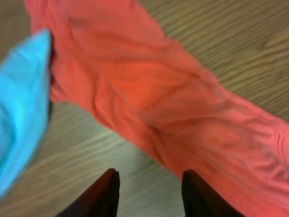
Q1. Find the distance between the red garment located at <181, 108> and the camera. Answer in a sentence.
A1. Looking through the camera, the red garment located at <181, 108> is about 0.272 m away.

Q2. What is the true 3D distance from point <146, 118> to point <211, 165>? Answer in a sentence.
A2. Point <146, 118> and point <211, 165> sit about 0.113 m from each other.

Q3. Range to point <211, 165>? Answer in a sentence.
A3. By my estimate, point <211, 165> is 0.272 m from the camera.

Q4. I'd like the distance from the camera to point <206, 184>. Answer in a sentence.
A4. The distance from the camera to point <206, 184> is 0.075 m.

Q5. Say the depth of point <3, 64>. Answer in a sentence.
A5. The range from the camera to point <3, 64> is 0.279 m.

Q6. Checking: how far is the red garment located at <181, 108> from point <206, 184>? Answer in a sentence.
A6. Point <206, 184> lies at a distance from the red garment located at <181, 108> of about 0.202 m.

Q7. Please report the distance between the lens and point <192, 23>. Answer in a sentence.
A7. Relative to the camera, point <192, 23> sits at a depth of 0.278 m.

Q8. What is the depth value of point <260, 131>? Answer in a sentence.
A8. The depth of point <260, 131> is 0.269 m.

